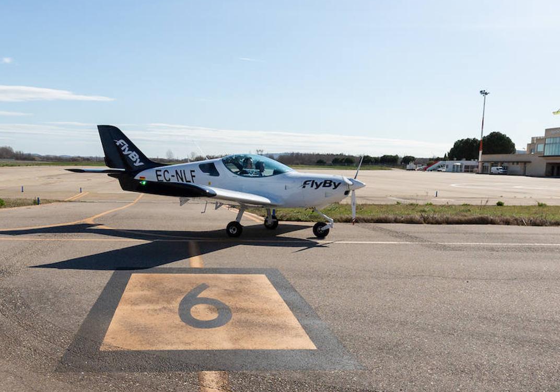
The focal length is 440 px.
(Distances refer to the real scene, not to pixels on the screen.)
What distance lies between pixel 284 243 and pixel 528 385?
7.62 m

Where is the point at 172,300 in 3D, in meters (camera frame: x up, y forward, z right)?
(-1.55, 6.54, -1.59)

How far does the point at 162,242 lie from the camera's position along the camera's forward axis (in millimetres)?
11312

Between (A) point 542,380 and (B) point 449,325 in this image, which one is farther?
(B) point 449,325

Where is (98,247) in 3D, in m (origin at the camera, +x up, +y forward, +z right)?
(-1.21, 10.40, -4.26)

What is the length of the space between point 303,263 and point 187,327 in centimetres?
409

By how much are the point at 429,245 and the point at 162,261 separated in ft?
22.6

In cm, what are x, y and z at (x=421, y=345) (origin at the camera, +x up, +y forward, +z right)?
(-174, 517, 165)

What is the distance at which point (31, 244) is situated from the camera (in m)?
10.5

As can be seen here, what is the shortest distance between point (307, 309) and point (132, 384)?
2.89 meters

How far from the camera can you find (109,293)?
6831 mm

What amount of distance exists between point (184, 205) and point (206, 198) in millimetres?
10187

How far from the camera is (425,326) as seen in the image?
5.79m

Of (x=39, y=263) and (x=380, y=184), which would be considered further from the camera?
(x=380, y=184)

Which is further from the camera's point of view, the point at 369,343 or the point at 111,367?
the point at 369,343

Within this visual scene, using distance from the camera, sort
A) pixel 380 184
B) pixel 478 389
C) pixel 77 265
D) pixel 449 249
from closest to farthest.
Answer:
pixel 478 389, pixel 77 265, pixel 449 249, pixel 380 184

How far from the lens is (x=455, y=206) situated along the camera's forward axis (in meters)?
23.2

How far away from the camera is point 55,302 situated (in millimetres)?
6323

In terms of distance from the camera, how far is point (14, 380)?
4.09 metres

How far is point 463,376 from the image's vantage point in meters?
4.43

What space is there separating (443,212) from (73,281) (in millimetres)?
15355

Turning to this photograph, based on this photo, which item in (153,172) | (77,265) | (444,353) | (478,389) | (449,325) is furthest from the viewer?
(153,172)

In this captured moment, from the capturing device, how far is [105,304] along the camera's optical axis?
6276 millimetres
